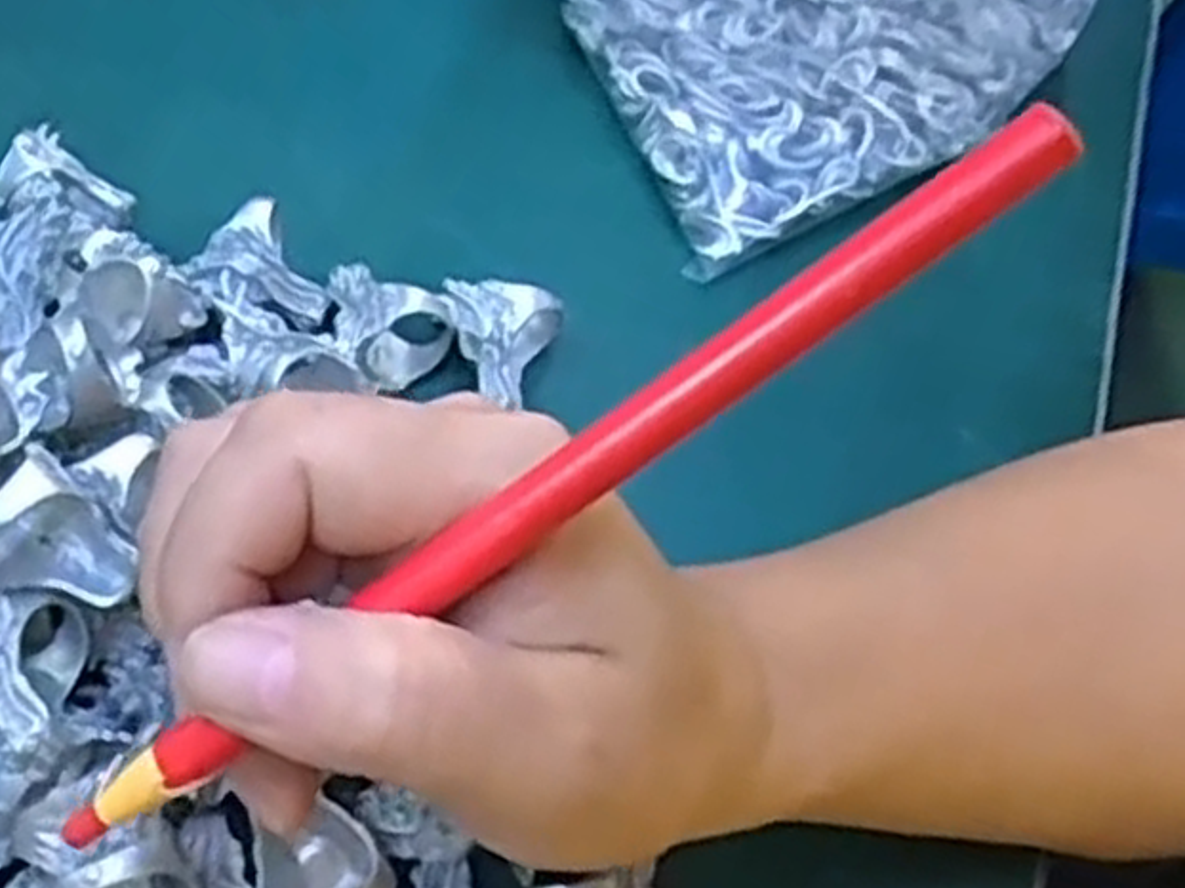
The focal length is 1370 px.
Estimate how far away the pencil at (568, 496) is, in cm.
19.1
